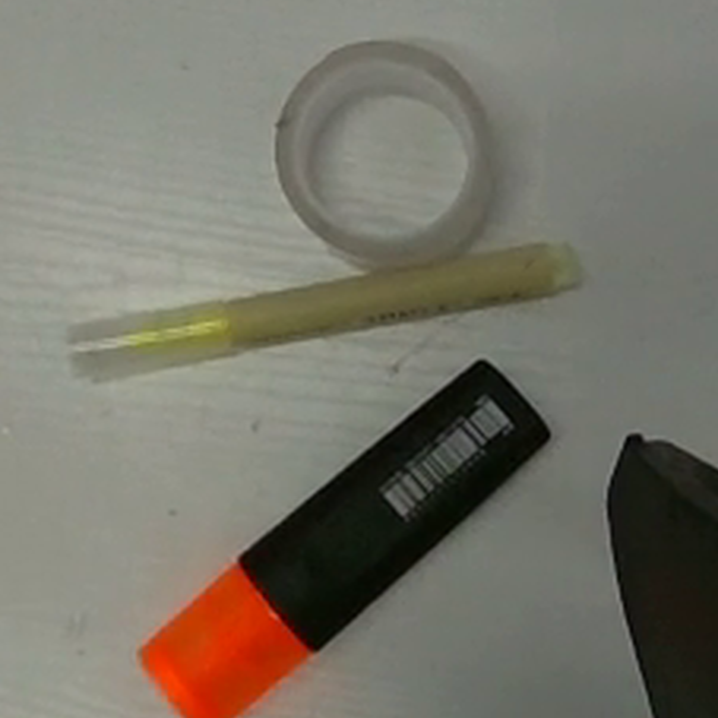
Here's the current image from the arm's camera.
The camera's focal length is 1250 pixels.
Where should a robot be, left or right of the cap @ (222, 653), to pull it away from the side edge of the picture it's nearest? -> right
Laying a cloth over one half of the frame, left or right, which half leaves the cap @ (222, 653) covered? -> left
